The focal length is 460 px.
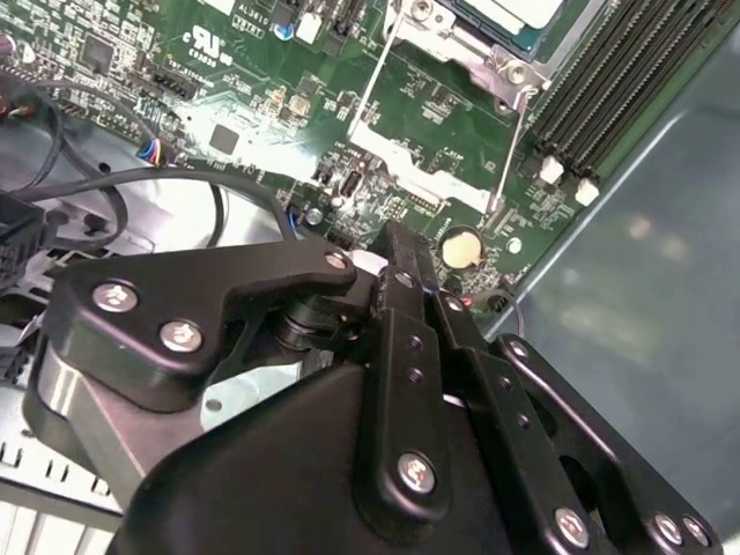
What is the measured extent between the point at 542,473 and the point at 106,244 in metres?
0.218

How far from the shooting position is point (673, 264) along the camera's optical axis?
0.539ft

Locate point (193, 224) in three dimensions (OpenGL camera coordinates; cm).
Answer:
(-9.2, 2.6, -24.0)

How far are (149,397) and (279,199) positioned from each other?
164mm

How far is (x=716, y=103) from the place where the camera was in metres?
0.179

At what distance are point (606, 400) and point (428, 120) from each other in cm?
13.4

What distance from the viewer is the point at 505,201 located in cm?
22.2

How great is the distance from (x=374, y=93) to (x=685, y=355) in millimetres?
153

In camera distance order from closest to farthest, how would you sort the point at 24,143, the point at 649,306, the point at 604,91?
the point at 649,306, the point at 604,91, the point at 24,143

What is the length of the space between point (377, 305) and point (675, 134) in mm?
166

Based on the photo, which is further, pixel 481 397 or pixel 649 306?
pixel 649 306

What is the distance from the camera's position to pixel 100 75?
191mm

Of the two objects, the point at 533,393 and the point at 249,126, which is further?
the point at 249,126

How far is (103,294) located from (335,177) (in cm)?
15.3

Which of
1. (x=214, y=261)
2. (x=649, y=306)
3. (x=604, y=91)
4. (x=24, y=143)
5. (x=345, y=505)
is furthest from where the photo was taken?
(x=24, y=143)

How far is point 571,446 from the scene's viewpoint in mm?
100

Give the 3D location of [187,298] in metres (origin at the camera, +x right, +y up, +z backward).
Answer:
(-0.030, -0.004, -0.077)

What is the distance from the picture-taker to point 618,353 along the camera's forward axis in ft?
0.555

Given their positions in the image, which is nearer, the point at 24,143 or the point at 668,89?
the point at 668,89

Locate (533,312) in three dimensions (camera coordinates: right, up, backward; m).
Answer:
(0.082, -0.019, -0.226)

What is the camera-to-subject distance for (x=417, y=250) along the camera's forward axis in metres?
0.153

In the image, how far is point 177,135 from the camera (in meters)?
0.205

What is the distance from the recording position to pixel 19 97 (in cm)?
19.0
